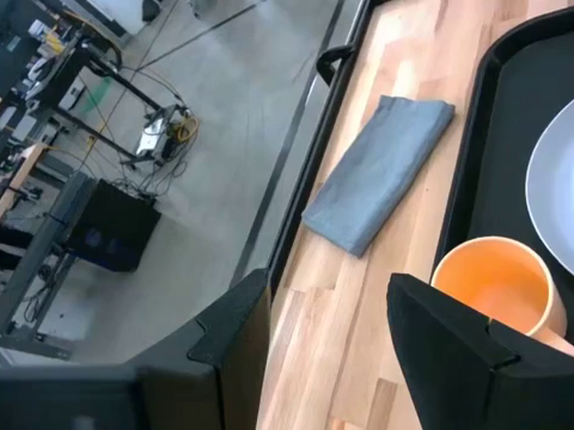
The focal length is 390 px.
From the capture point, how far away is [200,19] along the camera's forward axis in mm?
4467

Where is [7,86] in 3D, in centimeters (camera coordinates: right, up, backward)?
(-181.9, 83.7, -253.7)

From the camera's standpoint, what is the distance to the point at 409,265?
1.448ft

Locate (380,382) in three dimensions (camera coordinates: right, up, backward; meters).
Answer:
(0.098, -0.176, -0.401)

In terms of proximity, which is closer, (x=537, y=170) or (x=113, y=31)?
(x=537, y=170)

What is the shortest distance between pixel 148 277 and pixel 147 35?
13.604 ft

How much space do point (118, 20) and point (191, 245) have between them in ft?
14.757

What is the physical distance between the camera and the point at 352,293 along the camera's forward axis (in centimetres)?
47.4

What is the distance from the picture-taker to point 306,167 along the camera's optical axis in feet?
2.010

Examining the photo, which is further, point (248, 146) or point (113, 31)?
point (113, 31)

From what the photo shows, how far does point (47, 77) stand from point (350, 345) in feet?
9.666

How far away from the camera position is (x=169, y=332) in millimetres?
2130

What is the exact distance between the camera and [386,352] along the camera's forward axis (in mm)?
411

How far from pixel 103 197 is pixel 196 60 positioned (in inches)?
80.35

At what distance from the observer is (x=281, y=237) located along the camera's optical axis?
0.574 metres

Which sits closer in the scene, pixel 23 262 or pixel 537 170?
pixel 537 170

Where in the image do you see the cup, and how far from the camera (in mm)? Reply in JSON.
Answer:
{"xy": [494, 293], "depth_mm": 351}

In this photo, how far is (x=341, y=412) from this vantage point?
412 mm
